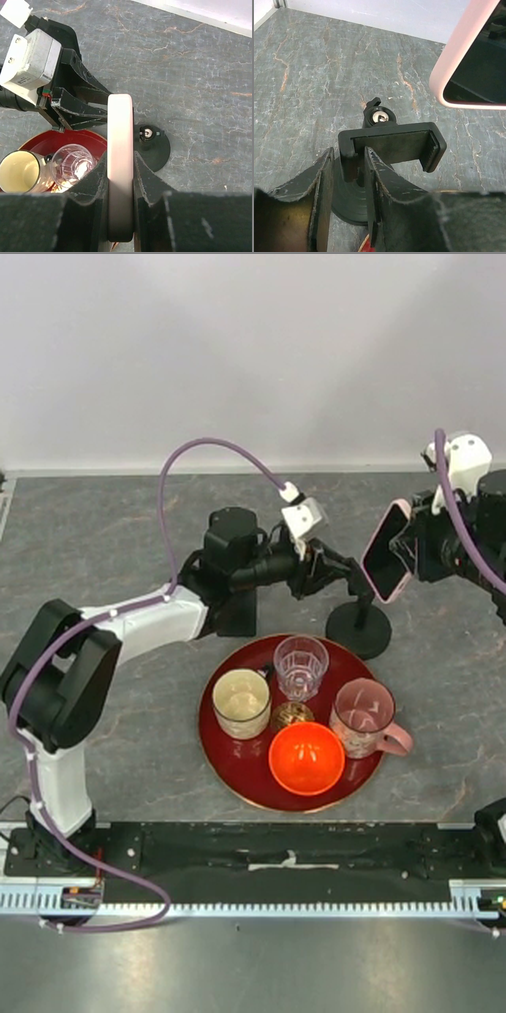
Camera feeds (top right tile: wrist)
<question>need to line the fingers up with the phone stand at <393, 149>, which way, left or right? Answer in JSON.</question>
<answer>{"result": "right"}</answer>
